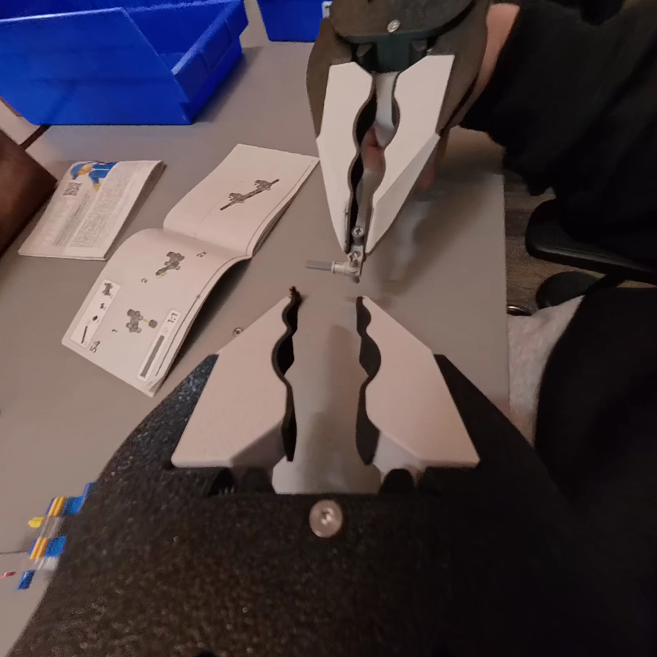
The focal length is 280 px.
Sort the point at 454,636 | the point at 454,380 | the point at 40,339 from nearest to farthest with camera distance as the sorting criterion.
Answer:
the point at 454,636 < the point at 454,380 < the point at 40,339

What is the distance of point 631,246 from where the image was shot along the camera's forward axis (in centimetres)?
22.7

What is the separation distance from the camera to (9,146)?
27.3cm

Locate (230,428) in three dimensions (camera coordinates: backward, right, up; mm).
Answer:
(-70, -25, -26)

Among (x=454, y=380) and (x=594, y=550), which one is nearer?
(x=454, y=380)

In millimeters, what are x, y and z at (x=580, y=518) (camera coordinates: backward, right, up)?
(-144, 132, -99)

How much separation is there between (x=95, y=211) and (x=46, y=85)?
0.677ft

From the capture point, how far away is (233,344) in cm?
10.1

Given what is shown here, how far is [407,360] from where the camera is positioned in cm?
9.3

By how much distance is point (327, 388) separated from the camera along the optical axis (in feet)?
0.588

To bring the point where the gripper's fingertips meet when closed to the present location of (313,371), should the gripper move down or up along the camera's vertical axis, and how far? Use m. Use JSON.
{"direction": "down", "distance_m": 0.043}

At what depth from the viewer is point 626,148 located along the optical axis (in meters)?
0.194

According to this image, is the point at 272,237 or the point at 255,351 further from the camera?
the point at 272,237

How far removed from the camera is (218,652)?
0.122ft

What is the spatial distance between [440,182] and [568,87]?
0.092 metres

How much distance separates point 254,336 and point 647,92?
0.940 ft

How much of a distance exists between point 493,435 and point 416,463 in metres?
0.022

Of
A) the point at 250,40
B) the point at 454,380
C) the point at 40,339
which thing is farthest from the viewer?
the point at 250,40

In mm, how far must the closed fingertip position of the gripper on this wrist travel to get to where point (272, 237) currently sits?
123

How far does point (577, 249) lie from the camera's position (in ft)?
0.797

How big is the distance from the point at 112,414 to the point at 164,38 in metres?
0.565

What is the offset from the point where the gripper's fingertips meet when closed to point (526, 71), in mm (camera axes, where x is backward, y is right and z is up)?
(-35, 135, 160)

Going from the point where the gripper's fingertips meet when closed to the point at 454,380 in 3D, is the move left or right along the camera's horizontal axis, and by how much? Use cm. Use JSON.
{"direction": "right", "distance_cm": 3.9}

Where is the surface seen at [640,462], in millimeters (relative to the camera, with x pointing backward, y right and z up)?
(-135, 153, -66)

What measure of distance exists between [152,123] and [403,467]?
0.476 m

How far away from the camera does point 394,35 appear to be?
0.141 m

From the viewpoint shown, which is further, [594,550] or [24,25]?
[24,25]
